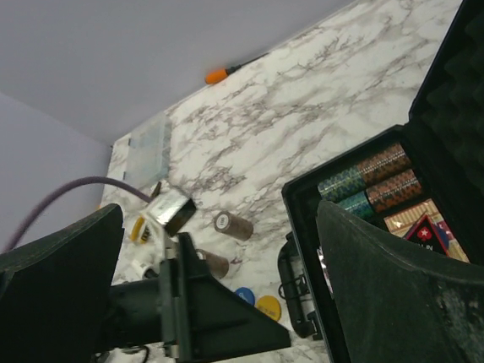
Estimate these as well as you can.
hmm, the black case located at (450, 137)... left of my hand or right?
[A] right [B] left
=> A
By how much should the gripper move forward to bring its tips level with the yellow disc located at (268, 304)?
[A] 160 mm [B] 95 mm
=> B
What side-to-side motion aligns the claw with the yellow disc located at (268, 304)?
[A] 64 mm left [B] 64 mm right
=> B
